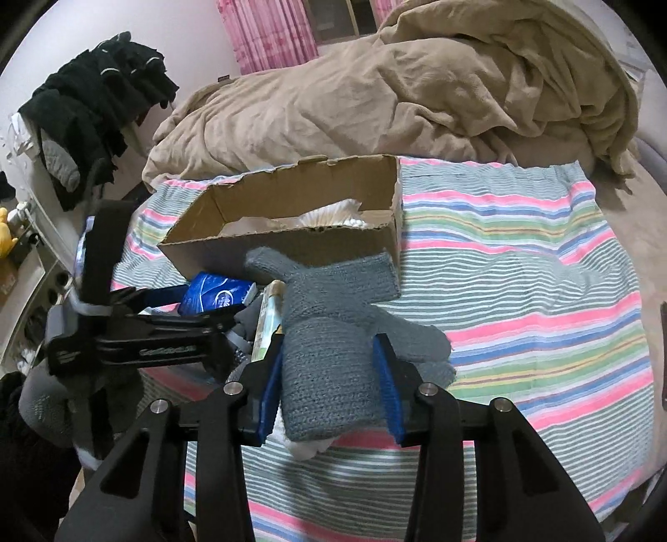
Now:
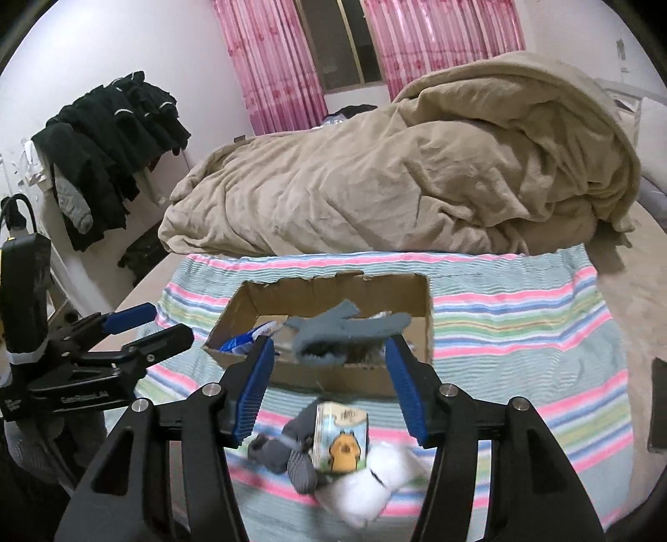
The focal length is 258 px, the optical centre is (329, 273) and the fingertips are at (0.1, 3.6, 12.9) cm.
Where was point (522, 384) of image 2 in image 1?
[518, 287]
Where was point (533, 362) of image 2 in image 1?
[530, 267]
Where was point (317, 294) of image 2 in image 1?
[282, 186]
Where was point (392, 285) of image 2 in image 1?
[359, 168]
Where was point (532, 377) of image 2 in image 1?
[530, 283]
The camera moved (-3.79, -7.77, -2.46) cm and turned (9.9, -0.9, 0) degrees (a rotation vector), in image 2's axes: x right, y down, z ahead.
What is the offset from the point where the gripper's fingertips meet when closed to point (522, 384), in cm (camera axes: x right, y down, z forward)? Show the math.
In image 1: (518, 287)
Lens distortion: too large to triangulate
Depth by eye ≈ 19.6 cm
Right of the camera ≈ 20.3 cm
Down from the camera ≈ 11.7 cm
From the fingertips = (right, down, depth) − fingertips = (20.3, 11.7, 19.6) − (0.1, 3.6, 12.9) = (20.2, 8.1, 6.7) cm
If I closed now, would that point be between the fingertips? no
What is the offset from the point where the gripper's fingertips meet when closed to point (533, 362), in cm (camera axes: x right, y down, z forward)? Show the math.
In image 1: (530, 267)
Lens distortion: too large to triangulate
Depth by eye ≈ 20.9 cm
Right of the camera ≈ 23.0 cm
Down from the camera ≈ 10.1 cm
From the fingertips = (right, down, depth) − fingertips = (23.0, 10.1, 20.9) − (0.1, 3.6, 12.9) = (22.9, 6.5, 8.0) cm
If I closed now, would that point be between the fingertips? no
